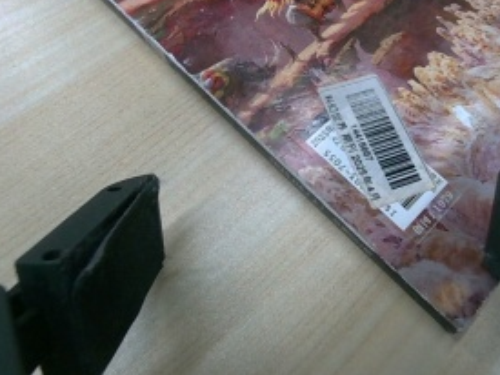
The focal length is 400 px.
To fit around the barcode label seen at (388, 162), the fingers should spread 2cm.
